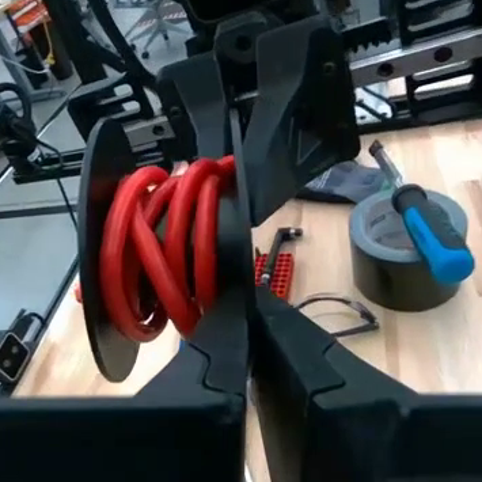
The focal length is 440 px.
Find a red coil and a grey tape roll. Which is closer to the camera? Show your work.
Red coil: at (133, 257), depth ~ 11.8 cm
Grey tape roll: at (395, 283), depth ~ 41.0 cm
Compare the depths: 11.8 < 41.0
Closer to the camera: red coil
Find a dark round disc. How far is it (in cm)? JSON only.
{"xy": [109, 160], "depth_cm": 13.0}
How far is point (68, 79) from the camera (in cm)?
403.4
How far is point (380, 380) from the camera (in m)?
0.062
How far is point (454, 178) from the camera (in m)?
0.549
